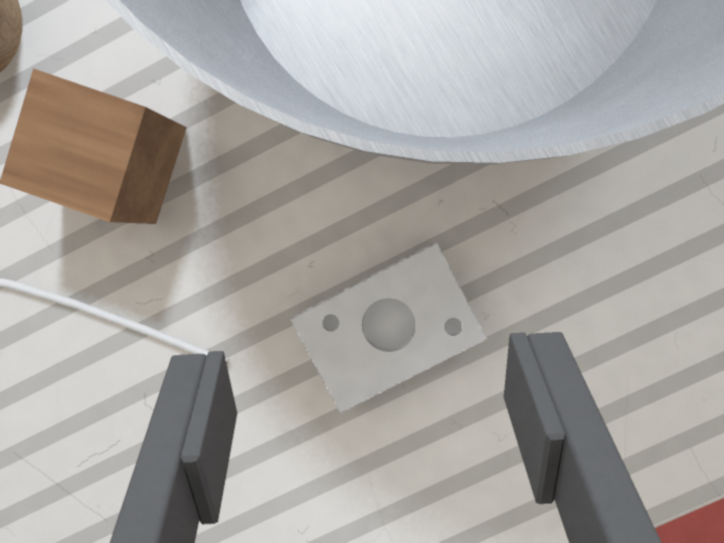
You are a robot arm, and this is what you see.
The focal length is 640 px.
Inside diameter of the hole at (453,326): 0.8 centimeters
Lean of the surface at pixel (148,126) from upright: 0 deg
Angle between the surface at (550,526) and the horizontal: 0 deg
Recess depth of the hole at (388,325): 0.8 centimeters
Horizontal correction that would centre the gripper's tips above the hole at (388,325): 1.7 centimeters
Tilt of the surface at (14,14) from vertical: 0 deg
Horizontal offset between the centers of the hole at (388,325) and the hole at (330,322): 2.5 centimeters
